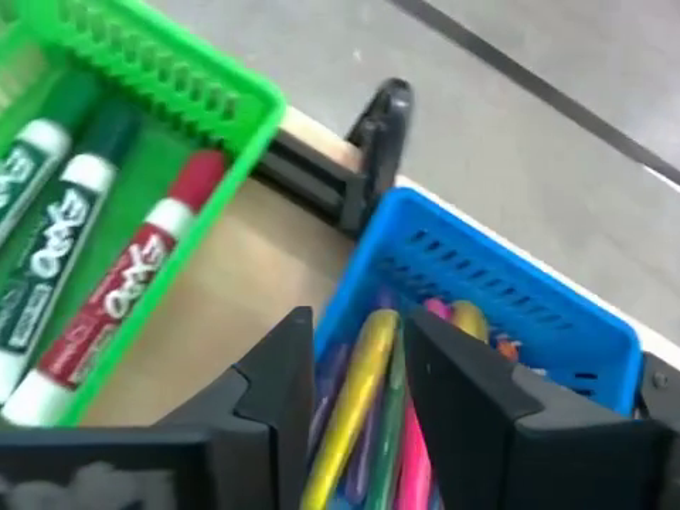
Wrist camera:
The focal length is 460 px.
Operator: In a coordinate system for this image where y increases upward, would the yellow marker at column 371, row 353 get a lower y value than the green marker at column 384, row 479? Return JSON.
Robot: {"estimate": "no"}
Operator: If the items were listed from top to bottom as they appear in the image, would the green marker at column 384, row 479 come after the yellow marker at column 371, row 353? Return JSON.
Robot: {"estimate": "yes"}
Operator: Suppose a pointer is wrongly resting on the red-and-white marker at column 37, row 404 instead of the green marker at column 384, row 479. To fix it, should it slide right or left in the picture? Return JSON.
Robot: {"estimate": "right"}
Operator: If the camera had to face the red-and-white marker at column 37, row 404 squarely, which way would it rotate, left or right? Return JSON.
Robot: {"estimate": "left"}
